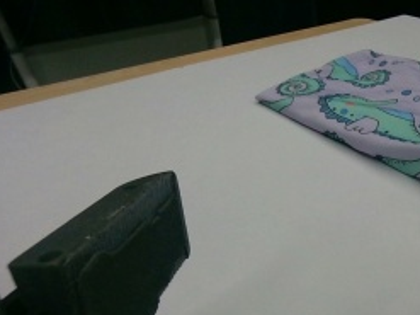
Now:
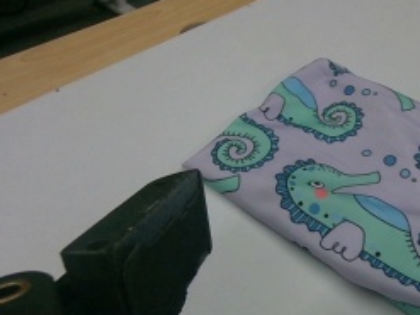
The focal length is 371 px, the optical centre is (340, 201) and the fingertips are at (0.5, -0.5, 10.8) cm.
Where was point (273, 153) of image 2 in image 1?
[320, 90]
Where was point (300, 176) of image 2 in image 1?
[336, 99]
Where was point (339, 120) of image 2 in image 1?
[372, 78]
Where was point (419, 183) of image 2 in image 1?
out of view
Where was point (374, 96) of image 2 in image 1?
[401, 63]
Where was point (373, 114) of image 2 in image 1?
[398, 73]
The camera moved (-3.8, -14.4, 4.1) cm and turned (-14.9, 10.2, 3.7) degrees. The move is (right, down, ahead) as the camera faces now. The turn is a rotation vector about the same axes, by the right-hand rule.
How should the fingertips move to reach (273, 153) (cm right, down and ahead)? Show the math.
Match in image 1: (320, 90)
Lens distortion: small
With the camera's turn undone = (320, 90) rotated by (14.9, -10.2, -3.7) degrees = (233, -28)
Parallax in y = -28 − 153 = -181 px
Pixels from centre = -28 − 201 = -229 px
Depth = (focal length × move down − pixels from centre × move ahead) ÷ parallax = (371 × (-14.4) − (-229) × 4.1) ÷ (-181) = (-5342.4 − (-938.9)) ÷ (-181) = -4403.5 ÷ (-181) = 24.3 cm
Right of the camera = (x − centre x) × depth ÷ focal length = (273 − 340) × 24.3 ÷ 371 = -4.4 cm
Down from the camera = (y − centre y) × depth ÷ focal length = (153 − 201) × 24.3 ÷ 371 = -3.1 cm
From the fingertips = (right, down, depth) − fingertips = (-4.4, -3.1, 24.3) − (0.5, -0.5, 10.8) = (-4.9, -2.6, 13.5) cm
Between the fingers? no
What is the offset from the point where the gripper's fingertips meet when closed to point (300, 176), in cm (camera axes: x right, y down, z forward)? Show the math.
Match in image 1: (336, 99)
Lens distortion: small
With the camera's turn undone = (336, 99) rotated by (14.9, -10.2, -3.7) degrees = (253, -16)
Parallax in y = -16 − 176 = -192 px
Pixels from centre = -16 − 201 = -217 px
Depth = (focal length × move down − pixels from centre × move ahead) ÷ parallax = (371 × (-14.4) − (-217) × 4.1) ÷ (-192) = (-5342.4 − (-889.7)) ÷ (-192) = -4452.7 ÷ (-192) = 23.2 cm
Right of the camera = (x − centre x) × depth ÷ focal length = (300 − 340) × 23.2 ÷ 371 = -2.5 cm
Down from the camera = (y − centre y) × depth ÷ focal length = (176 − 201) × 23.2 ÷ 371 = -1.6 cm
From the fingertips = (right, down, depth) − fingertips = (-2.5, -1.6, 23.2) − (0.5, -0.5, 10.8) = (-3.0, -1.1, 12.4) cm
Between the fingers? no
